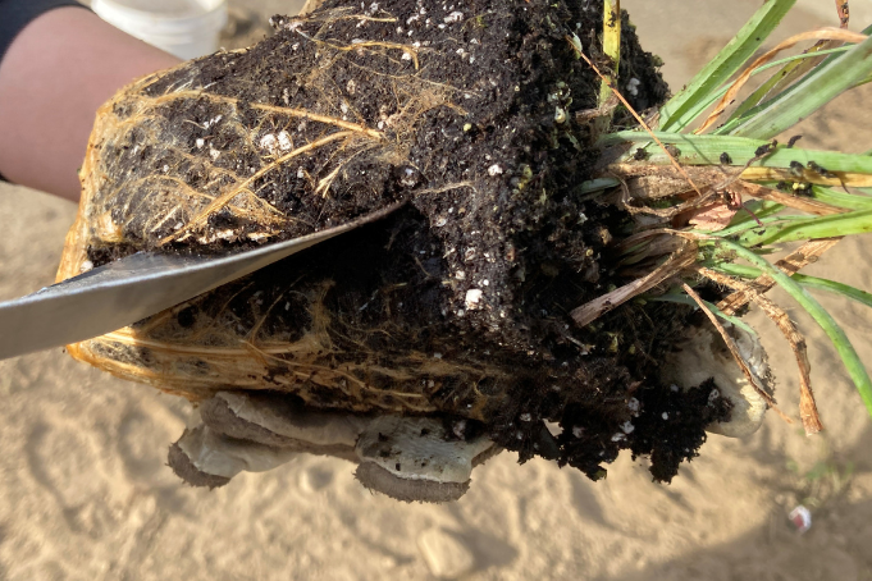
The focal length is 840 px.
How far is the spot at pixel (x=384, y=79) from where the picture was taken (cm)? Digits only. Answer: 24
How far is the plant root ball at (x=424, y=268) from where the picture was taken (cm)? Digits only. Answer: 23
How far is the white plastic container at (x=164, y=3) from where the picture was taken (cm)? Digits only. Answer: 74
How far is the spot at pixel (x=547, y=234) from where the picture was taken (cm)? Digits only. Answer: 22
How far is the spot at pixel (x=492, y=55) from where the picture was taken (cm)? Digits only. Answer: 23
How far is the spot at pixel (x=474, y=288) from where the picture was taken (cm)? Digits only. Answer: 22
